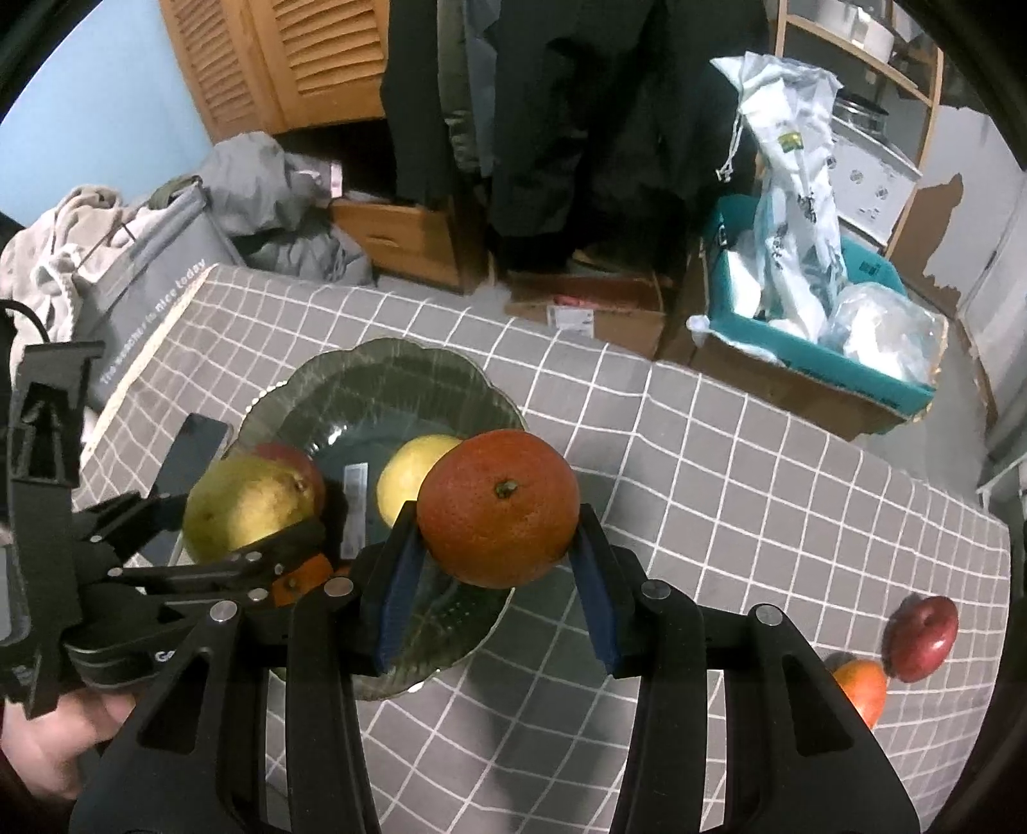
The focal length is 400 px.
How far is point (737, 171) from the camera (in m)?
0.398
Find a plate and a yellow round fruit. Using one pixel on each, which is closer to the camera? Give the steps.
Plate: pixel (347, 407), depth ≈ 30.6 cm
Yellow round fruit: pixel (401, 479), depth ≈ 21.2 cm
Compare the depths: 21.2 < 30.6
Closer: yellow round fruit
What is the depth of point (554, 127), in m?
0.346
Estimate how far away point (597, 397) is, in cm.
27.5
